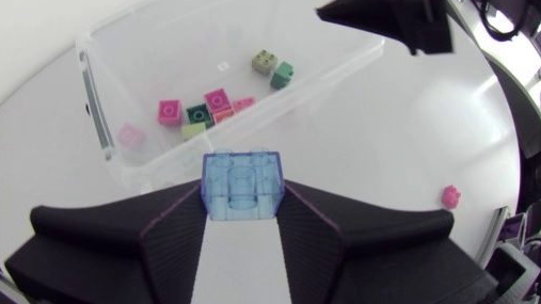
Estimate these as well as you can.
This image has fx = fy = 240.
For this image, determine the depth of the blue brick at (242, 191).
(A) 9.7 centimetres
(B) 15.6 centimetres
A
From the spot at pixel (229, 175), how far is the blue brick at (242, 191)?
0.9 centimetres
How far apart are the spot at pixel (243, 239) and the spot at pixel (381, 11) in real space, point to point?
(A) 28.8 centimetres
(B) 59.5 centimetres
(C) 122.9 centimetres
A
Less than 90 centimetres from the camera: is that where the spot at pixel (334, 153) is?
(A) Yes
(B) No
A
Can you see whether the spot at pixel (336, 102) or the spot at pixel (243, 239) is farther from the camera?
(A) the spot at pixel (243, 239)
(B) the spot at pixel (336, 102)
B
